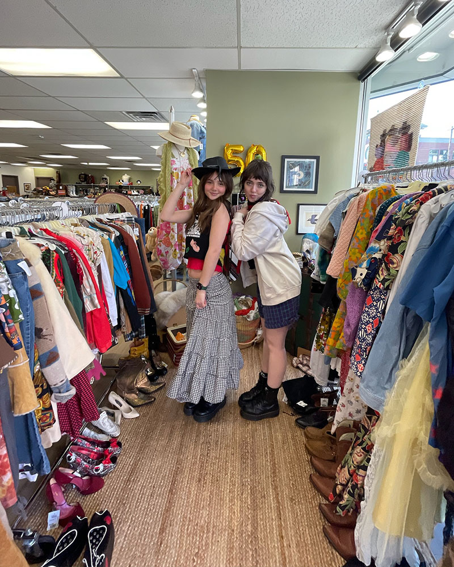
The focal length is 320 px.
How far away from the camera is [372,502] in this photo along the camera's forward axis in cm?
106

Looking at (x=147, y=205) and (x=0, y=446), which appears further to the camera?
(x=147, y=205)

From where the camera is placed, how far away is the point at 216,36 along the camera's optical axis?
2182 millimetres

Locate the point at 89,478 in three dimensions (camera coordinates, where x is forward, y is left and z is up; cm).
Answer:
(154, 67, -94)

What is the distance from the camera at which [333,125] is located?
296cm

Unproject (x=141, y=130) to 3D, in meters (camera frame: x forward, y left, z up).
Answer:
(5.36, 1.44, 2.58)

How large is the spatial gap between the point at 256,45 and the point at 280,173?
1.04 metres

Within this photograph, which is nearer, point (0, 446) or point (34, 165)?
point (0, 446)

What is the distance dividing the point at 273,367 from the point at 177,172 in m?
1.77

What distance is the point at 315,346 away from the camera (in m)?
1.80

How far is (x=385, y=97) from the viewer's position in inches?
113

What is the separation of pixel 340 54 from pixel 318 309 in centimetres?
200

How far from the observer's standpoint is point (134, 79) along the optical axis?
2996 millimetres

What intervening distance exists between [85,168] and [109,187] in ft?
16.7

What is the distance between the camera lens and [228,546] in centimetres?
128

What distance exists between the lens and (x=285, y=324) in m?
1.83

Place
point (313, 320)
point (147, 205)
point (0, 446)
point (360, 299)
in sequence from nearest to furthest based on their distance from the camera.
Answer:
point (0, 446)
point (360, 299)
point (313, 320)
point (147, 205)

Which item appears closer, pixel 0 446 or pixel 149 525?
pixel 0 446

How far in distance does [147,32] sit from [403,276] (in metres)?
2.26

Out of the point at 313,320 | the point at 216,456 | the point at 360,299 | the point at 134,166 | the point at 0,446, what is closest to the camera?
the point at 0,446

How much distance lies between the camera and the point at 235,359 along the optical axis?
2018 millimetres

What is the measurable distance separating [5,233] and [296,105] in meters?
2.69

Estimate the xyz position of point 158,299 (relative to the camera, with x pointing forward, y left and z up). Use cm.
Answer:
(277, 59, -14)
